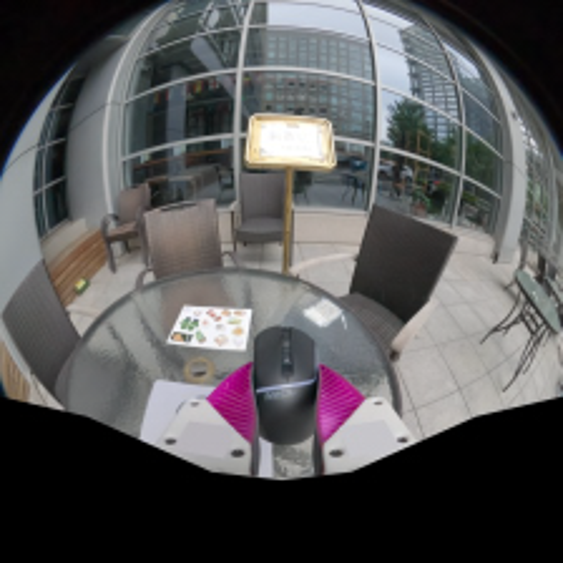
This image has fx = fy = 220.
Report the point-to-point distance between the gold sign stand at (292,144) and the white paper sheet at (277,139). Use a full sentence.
A string stretched from the gold sign stand at (292,144) to the white paper sheet at (277,139) would measure 78 mm.
